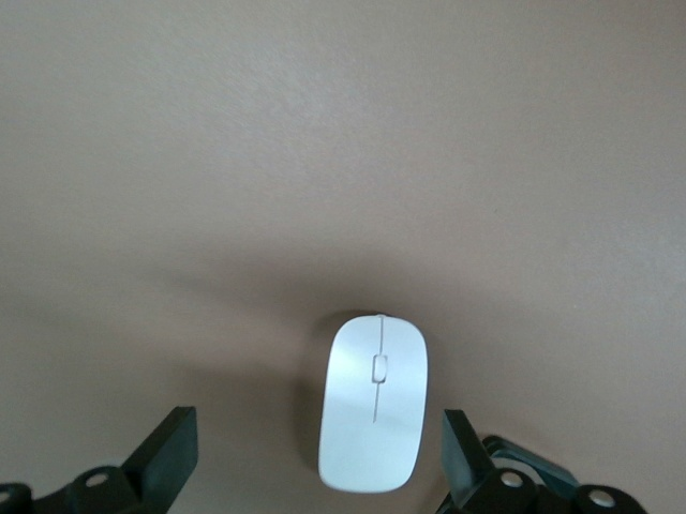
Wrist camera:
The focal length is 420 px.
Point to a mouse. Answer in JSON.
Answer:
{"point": [374, 402]}
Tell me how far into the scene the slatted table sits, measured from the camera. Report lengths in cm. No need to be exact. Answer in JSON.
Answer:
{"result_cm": null}
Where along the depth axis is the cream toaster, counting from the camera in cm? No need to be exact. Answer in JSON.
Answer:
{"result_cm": null}
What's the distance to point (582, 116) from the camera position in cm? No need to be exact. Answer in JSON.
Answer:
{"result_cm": 24}
